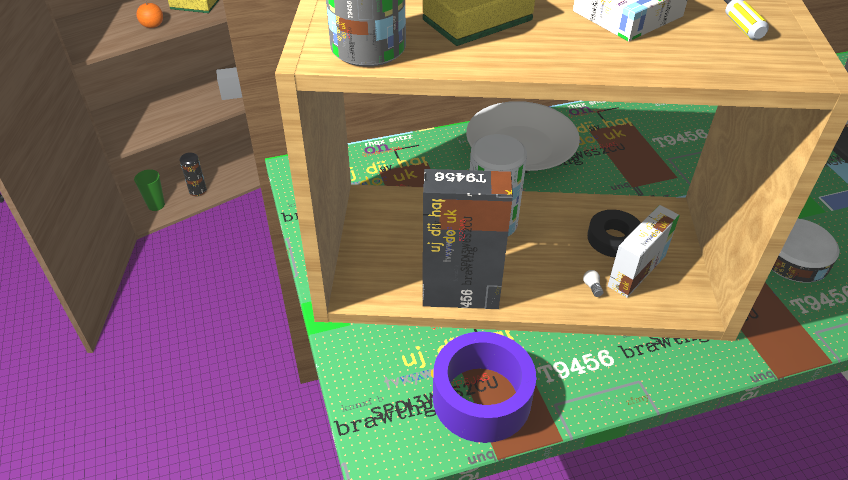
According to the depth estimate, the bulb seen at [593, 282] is 86.0 centimeters from the camera.
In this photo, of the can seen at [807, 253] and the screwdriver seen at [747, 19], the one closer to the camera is the screwdriver.
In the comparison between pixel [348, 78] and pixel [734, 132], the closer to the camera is pixel [348, 78].
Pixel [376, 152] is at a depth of 107.6 centimeters.
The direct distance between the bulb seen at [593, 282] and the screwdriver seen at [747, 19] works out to 33.2 centimeters.
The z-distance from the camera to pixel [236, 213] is 220.1 centimeters.
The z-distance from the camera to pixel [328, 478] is 161.4 centimeters.
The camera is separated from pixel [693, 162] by 106.4 centimeters.
